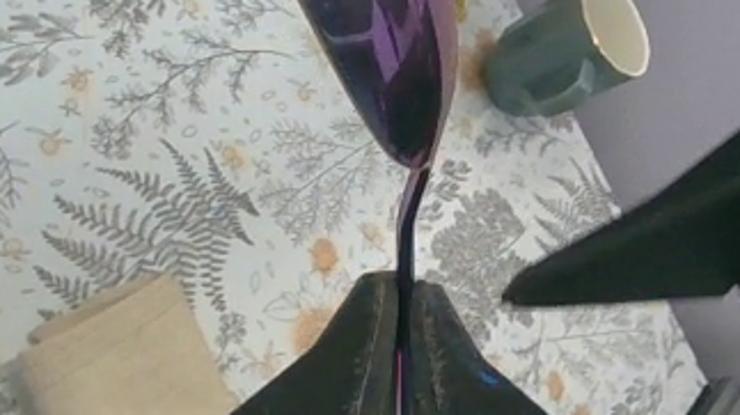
Input: how far is it the napkin at <120, 377> to the small cup at <578, 47>
Use centimetres. Leave out the unit.
Output: 39.2
Input: Does the small cup at <578, 47> or the napkin at <120, 377> sit farther from the camera?
Output: small cup
Input: Measure the small cup at <578, 47> for me, longest side. Use centimetres. Leave out the unit.
Output: 12.7
